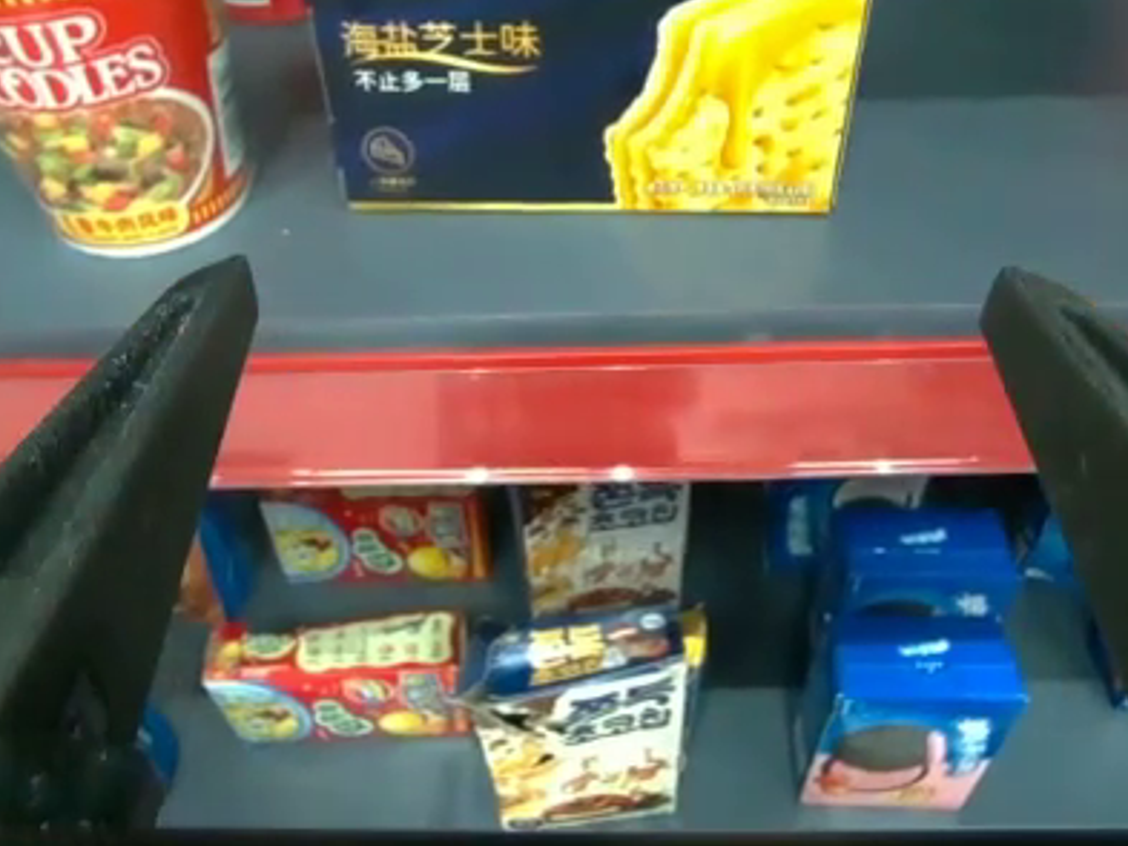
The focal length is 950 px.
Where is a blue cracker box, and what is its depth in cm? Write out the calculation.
Position in the image: (589, 30)
Opposite edges: (314, 28), (868, 28)
Apparent span = 868 − 314 = 554 px
Actual span ≈ 15.6 cm
Depth = focal length × actual span ÷ apparent span = 950 × 15.6 ÷ 554 = 26.8 cm
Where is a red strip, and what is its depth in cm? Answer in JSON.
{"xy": [546, 405], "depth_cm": 26.7}
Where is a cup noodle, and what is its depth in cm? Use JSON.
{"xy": [58, 32], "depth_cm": 24.0}
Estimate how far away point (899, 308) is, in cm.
27.0
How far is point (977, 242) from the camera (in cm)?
29.3
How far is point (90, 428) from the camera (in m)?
0.092
